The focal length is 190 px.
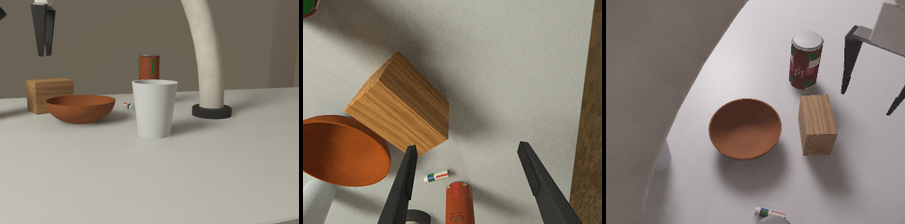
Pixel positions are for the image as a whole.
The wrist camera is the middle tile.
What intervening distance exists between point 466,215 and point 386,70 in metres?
0.276

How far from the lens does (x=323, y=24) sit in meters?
0.199

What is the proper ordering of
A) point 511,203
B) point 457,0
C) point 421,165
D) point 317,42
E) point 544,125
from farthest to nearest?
1. point 511,203
2. point 421,165
3. point 544,125
4. point 317,42
5. point 457,0

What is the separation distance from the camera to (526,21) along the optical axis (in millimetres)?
198

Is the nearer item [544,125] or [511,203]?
[544,125]

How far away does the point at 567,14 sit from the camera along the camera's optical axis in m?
0.194

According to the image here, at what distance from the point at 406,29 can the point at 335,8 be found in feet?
0.236

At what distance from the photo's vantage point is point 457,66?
0.749 ft

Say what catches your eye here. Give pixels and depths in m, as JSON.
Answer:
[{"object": "cup", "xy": [317, 201], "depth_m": 0.341}, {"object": "battery", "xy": [437, 176], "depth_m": 0.346}, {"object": "block", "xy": [402, 107], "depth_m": 0.175}, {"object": "can", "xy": [459, 203], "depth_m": 0.335}, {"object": "bowl", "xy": [344, 152], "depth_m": 0.314}]

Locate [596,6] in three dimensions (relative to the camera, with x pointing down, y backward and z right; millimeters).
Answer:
(-566, -993, 772)

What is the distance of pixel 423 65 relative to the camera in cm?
22.7

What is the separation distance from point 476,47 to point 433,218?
446 mm

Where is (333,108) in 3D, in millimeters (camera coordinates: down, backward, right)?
(-5, -265, -170)

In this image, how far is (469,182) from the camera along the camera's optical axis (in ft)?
1.248

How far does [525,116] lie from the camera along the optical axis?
10.89 inches

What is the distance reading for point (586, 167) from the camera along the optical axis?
6.041ft

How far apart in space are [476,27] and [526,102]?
126 mm

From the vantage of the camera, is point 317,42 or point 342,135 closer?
point 317,42
